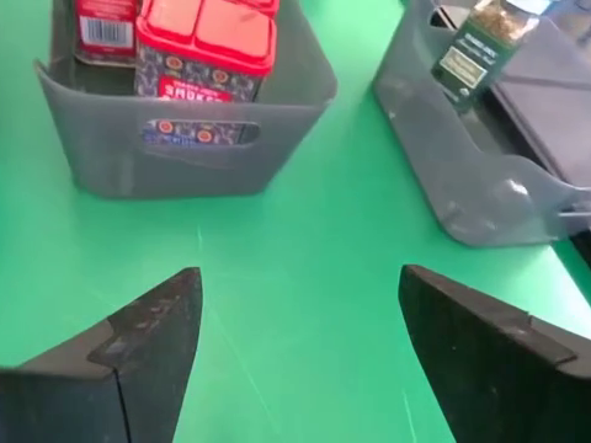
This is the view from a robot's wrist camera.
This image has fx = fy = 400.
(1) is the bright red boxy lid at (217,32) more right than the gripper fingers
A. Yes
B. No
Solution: B
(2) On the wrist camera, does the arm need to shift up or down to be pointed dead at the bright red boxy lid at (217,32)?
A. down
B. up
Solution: B
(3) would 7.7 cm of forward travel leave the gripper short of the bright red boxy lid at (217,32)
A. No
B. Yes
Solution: B
